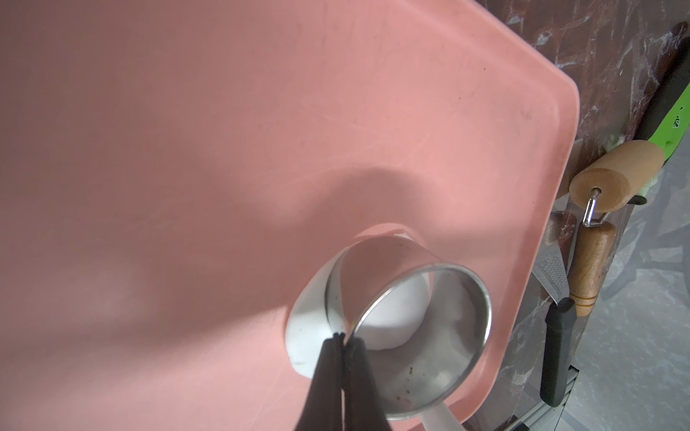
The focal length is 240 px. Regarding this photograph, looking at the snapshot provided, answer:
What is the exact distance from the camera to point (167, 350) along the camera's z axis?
0.088 m

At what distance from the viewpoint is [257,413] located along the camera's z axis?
4.55 inches

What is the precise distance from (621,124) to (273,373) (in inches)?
15.72

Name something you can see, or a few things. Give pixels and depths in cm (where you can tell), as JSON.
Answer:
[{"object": "pink tray", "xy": [186, 149], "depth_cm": 7.6}, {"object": "ring cutter", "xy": [391, 268]}]

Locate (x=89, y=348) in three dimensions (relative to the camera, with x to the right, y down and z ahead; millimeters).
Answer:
(-80, 40, 76)

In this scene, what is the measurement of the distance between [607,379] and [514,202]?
0.538 meters

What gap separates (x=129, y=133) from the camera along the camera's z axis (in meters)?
0.068

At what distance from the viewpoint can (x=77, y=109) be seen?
0.062 meters

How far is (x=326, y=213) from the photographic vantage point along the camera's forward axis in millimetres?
106

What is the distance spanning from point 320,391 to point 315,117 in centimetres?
8.5

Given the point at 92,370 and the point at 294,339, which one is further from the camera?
the point at 294,339

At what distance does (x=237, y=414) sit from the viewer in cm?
11.0

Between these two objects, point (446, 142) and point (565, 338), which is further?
point (565, 338)

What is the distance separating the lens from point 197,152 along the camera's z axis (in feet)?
0.253

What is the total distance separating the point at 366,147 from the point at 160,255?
86 mm

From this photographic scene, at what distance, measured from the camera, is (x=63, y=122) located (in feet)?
0.202

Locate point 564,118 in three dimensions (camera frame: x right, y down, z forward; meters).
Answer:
(0.163, -0.066, 0.178)

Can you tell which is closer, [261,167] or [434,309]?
[261,167]
